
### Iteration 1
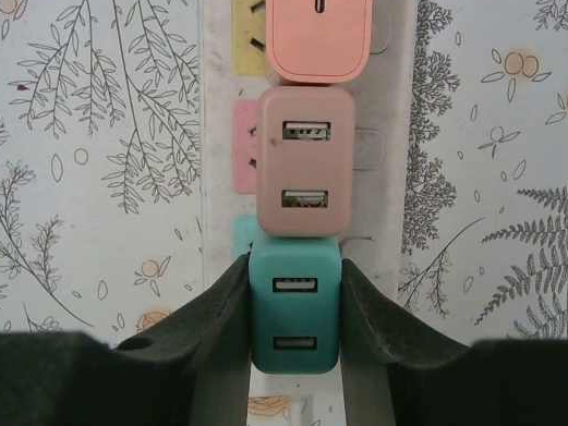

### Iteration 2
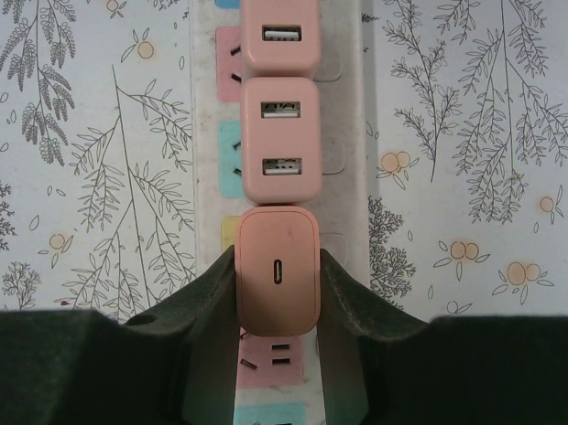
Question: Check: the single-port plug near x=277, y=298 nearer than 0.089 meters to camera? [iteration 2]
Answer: No

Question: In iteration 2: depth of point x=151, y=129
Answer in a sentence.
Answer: The distance from the camera to point x=151, y=129 comes out to 0.184 meters.

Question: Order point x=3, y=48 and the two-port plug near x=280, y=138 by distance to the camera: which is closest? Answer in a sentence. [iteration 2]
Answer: Of point x=3, y=48 and the two-port plug near x=280, y=138, the one in front from the camera's view is the two-port plug near x=280, y=138.

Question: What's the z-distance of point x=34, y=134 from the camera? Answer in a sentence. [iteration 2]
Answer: The camera sees point x=34, y=134 at a depth of 0.179 meters.

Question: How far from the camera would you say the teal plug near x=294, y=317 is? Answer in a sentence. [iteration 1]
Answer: The estimated depth of the teal plug near x=294, y=317 from the camera is 0.120 meters.

